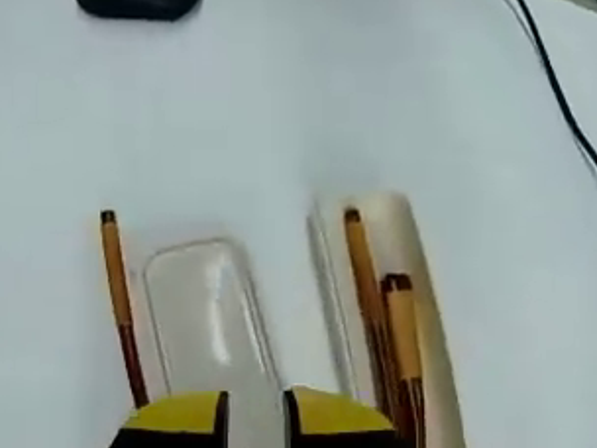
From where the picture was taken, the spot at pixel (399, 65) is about 287 mm away.
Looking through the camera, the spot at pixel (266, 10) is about 284 mm away.
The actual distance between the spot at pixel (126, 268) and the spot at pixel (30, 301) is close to 55 mm.
